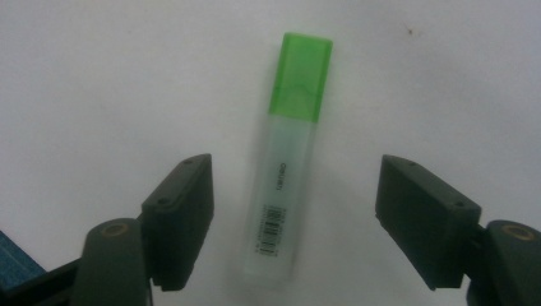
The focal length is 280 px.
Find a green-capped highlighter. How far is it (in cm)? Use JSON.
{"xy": [305, 55], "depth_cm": 13.3}
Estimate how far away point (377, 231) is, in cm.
14.7
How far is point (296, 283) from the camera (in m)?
0.147
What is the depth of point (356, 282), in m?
0.147
